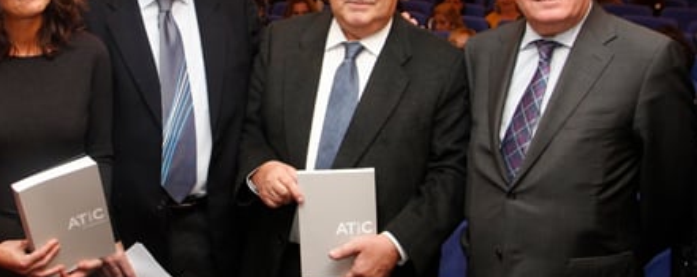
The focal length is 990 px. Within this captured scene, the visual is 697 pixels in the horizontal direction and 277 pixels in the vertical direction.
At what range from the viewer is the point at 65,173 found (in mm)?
2168

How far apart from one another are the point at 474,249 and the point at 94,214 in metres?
0.89

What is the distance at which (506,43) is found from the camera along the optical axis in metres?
2.37

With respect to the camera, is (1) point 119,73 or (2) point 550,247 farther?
(1) point 119,73

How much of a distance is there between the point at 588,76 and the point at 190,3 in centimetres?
110

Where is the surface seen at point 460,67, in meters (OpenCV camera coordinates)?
(0.27, -0.17, 2.44)

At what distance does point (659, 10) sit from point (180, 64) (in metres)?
7.91

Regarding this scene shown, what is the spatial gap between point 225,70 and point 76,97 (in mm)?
432

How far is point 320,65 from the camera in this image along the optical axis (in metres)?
2.50

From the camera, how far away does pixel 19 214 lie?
2235 millimetres

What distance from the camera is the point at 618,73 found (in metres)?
2.16

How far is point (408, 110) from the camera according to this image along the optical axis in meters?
2.40

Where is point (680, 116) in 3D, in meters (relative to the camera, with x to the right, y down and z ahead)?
(0.70, -0.05, 2.16)

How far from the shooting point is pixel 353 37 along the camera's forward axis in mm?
2476

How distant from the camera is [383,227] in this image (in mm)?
2405

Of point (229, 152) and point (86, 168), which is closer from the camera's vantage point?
point (86, 168)

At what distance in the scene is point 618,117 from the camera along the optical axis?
214cm

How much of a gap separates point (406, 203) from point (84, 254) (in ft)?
2.57

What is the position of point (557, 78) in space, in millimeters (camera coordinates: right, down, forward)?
(461, -134, 2245)

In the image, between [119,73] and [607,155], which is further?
[119,73]

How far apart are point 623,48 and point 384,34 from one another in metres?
0.58
